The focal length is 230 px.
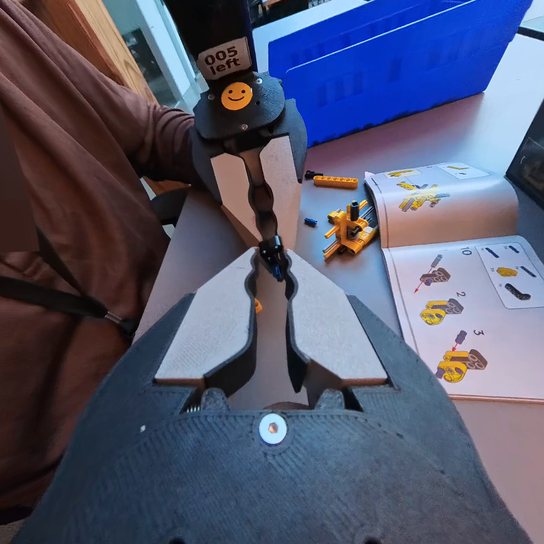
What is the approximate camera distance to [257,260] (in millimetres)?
122

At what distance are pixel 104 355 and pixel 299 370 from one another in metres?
0.25

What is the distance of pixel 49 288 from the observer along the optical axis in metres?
0.20

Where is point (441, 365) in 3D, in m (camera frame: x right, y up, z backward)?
(0.109, -0.060, -0.147)

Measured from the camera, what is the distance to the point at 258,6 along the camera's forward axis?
2.92 metres

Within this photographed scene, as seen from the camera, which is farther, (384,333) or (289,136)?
(289,136)

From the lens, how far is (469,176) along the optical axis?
207mm

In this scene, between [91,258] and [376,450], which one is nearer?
[376,450]

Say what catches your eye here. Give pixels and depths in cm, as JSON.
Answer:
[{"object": "loose blue pin", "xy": [310, 221], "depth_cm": 25.2}, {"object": "open instruction booklet", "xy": [471, 323], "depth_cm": 15.6}, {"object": "long yellow beam", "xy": [335, 181], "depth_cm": 27.8}, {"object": "yellow part-built assembly", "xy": [348, 232], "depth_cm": 21.3}, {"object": "blue bin", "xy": [397, 73], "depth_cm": 28.7}]

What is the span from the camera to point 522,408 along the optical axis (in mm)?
127

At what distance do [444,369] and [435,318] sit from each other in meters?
0.04

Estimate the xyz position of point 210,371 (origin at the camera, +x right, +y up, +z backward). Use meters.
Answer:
(-0.018, -0.028, -0.065)

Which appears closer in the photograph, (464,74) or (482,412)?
(482,412)

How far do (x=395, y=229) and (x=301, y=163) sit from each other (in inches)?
4.12

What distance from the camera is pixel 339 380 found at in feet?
0.21

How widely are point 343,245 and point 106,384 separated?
201 millimetres

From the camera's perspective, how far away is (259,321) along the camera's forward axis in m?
0.20

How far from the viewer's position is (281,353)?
180 millimetres
